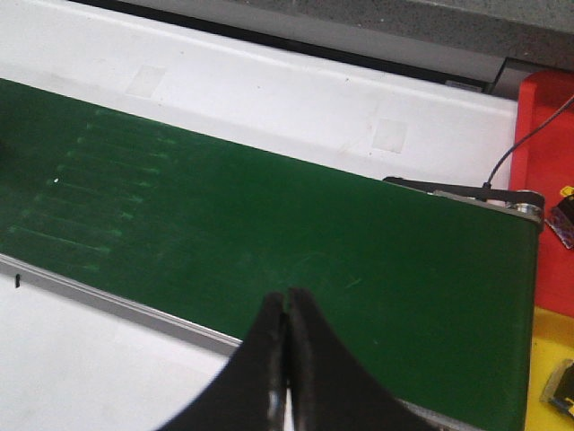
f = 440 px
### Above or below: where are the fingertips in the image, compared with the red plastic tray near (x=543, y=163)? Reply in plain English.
The fingertips appear below the red plastic tray near (x=543, y=163) in the image.

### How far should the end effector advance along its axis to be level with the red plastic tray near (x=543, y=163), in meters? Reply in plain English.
Roughly 0.312 meters ahead of the tips.

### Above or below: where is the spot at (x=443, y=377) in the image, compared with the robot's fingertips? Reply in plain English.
In the image, the spot at (x=443, y=377) is below the robot's fingertips.

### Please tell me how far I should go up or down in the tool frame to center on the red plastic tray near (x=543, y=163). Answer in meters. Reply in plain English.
Go 0.040 meters down.

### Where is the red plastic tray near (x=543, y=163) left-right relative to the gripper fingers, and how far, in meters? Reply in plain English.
About 0.239 meters to the right.

